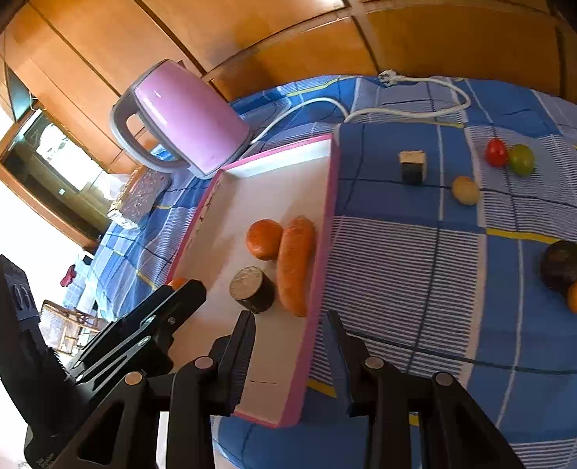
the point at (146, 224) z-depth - 20.8 in
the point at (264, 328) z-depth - 7.8 in
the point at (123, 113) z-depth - 11.4 in
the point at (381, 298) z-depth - 6.6 in
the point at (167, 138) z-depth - 14.1 in
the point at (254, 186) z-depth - 13.0 in
